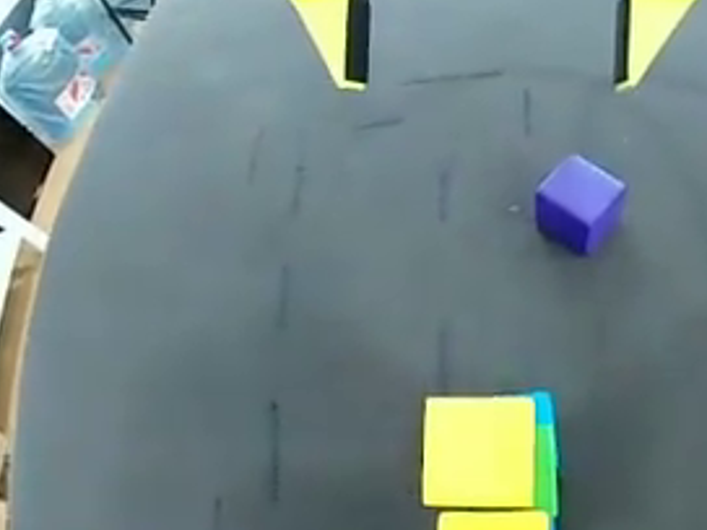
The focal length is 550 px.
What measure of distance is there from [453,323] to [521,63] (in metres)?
0.177

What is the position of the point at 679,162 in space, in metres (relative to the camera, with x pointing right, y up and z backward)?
(0.168, 0.065, -0.257)

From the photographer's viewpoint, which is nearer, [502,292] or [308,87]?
[502,292]

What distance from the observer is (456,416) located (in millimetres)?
145

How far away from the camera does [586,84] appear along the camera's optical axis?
297mm

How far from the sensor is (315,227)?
0.300m

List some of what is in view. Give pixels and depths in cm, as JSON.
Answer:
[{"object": "yellow cubes", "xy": [482, 453], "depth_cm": 13.8}]

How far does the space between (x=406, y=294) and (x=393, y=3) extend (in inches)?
9.49

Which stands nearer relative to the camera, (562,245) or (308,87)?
(562,245)

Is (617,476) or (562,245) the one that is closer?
(617,476)

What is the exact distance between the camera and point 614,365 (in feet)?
0.719

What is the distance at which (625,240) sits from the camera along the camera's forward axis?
0.245m

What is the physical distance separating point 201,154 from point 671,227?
0.290 meters

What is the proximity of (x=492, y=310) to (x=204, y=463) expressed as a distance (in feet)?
0.535

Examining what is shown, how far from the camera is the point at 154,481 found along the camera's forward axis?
0.875 ft

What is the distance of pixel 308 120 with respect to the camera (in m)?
0.341

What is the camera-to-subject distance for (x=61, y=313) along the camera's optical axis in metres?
0.346

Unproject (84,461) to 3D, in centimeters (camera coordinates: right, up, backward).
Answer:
(-17.0, -10.1, -28.9)
